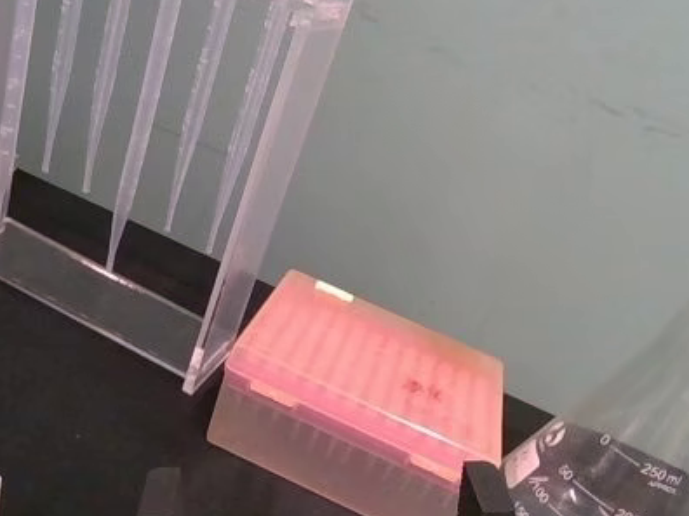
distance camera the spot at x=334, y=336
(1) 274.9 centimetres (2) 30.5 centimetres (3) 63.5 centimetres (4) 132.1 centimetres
2
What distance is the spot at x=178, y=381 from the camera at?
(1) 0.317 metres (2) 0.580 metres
1
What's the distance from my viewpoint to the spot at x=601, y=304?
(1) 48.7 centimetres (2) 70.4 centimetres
2
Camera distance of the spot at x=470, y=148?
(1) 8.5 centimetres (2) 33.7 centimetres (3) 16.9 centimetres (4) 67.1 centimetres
4
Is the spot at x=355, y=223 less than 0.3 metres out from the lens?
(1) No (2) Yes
1
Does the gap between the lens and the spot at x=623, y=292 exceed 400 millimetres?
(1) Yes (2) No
1
